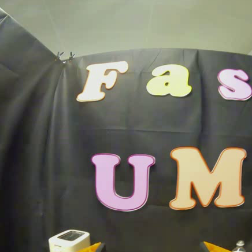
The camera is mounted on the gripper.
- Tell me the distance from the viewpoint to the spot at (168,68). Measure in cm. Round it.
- Looks like 99 centimeters.
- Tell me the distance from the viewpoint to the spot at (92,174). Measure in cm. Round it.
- Looks like 88 centimeters.
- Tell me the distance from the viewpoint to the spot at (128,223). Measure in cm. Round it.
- Looks like 74 centimeters.
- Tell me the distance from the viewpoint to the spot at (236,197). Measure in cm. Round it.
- Looks like 64 centimeters.
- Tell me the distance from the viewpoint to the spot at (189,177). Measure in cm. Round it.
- Looks like 73 centimeters.
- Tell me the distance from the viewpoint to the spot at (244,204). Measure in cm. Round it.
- Looks like 62 centimeters.
